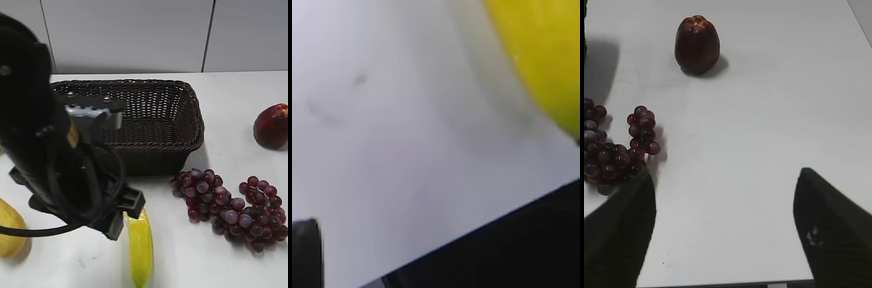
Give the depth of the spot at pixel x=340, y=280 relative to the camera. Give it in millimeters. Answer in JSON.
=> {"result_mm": 250}
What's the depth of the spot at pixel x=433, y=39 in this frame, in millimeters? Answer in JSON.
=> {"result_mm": 226}
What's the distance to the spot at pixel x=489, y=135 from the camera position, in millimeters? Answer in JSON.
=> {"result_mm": 239}
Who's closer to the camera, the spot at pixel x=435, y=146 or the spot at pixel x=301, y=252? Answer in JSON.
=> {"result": "spot at pixel x=301, y=252"}
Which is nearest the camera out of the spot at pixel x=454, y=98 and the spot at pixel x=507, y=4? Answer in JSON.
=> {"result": "spot at pixel x=507, y=4"}
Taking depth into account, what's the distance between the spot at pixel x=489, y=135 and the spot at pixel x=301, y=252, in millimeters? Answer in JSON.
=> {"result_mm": 143}
